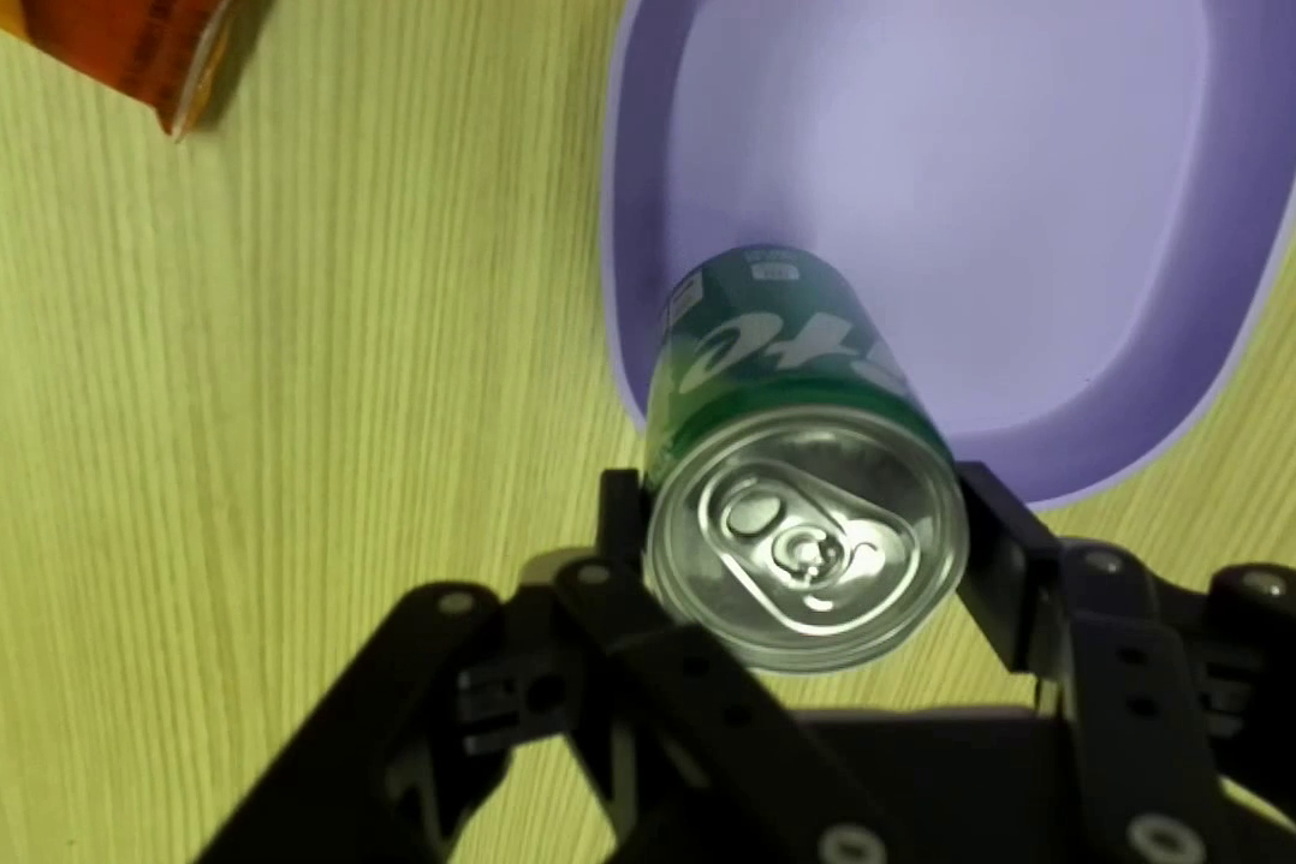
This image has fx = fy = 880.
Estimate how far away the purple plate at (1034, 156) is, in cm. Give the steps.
True size ≈ 18.5 cm
Edge pixels: (602, 252), (1283, 252)
Apparent size = 1283 - 602 = 681 px
Distance = focal length · true size / apparent size = 880 · 18.5 / 681 = 23.9 cm
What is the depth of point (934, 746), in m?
0.090
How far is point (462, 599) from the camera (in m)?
0.115
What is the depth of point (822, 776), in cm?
7.6
